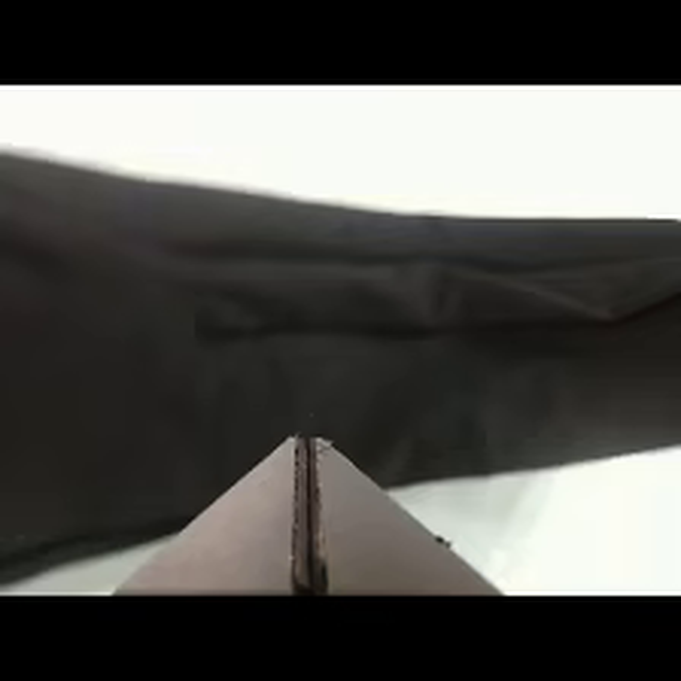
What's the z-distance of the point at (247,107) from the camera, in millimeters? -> 373
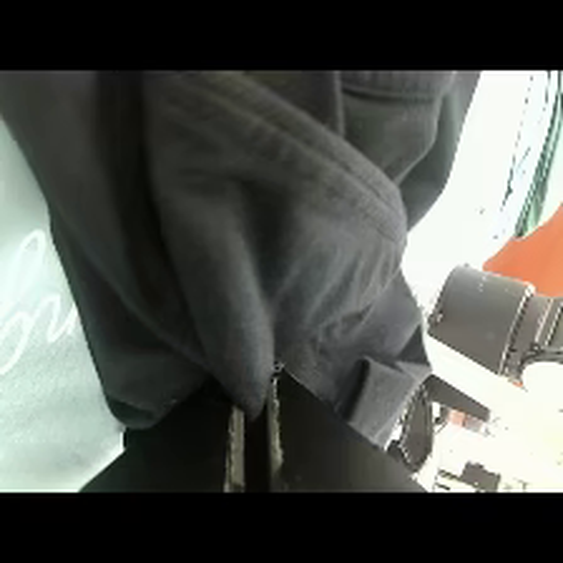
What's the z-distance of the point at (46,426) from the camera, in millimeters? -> 184
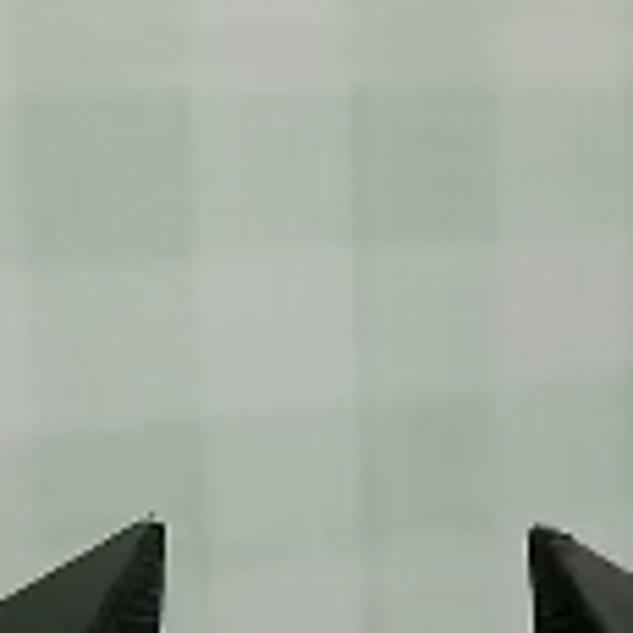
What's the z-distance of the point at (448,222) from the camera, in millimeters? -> 331
